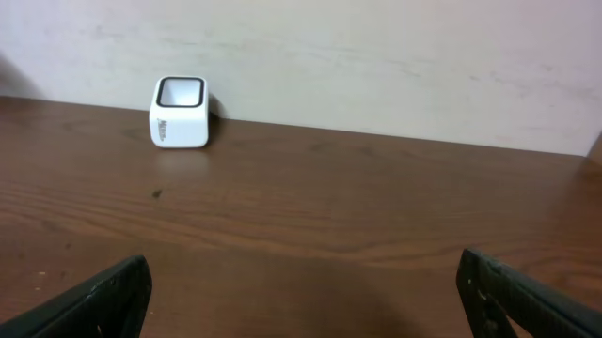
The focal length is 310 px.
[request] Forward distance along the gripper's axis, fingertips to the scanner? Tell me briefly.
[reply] About 382 millimeters.
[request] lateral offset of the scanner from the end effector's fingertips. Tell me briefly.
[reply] Something like 183 millimeters to the left.
